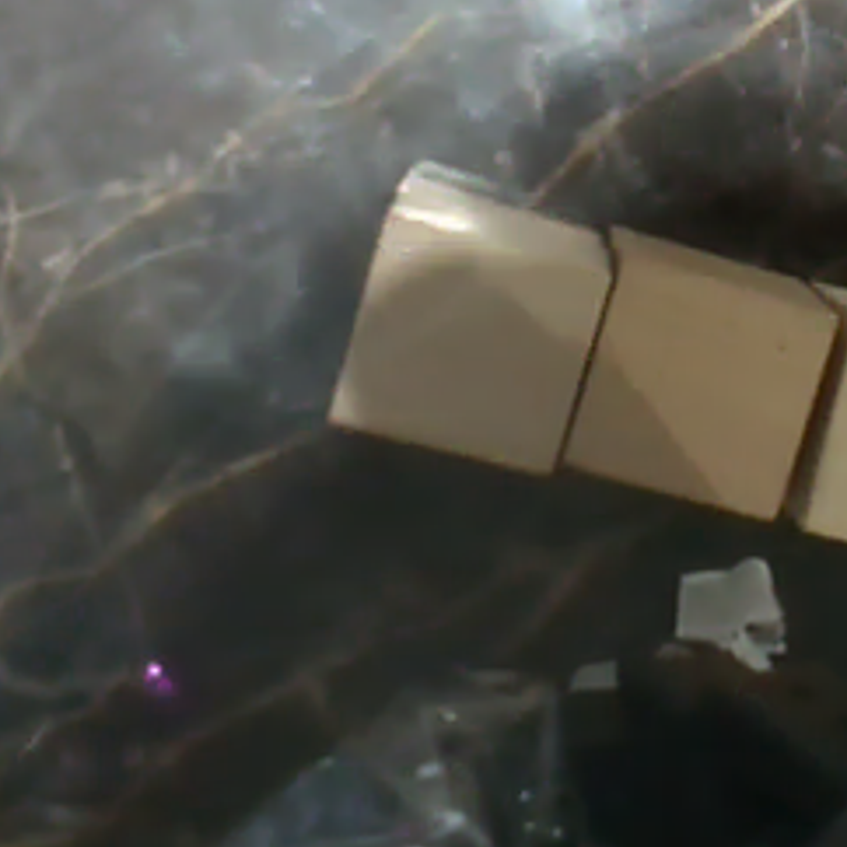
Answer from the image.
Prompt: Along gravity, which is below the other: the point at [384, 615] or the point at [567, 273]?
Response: The point at [384, 615]

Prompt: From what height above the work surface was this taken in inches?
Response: 9.1 inches

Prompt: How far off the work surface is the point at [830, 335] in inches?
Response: 1.2 inches

